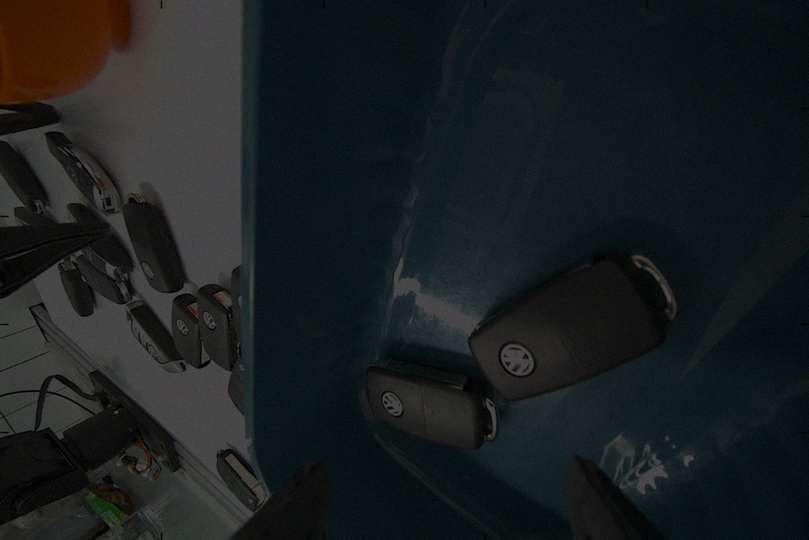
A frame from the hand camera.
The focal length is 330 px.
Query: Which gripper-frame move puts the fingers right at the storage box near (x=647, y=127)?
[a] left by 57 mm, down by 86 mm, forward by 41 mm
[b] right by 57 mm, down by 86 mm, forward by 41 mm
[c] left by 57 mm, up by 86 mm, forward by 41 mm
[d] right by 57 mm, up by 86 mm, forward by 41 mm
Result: [d]
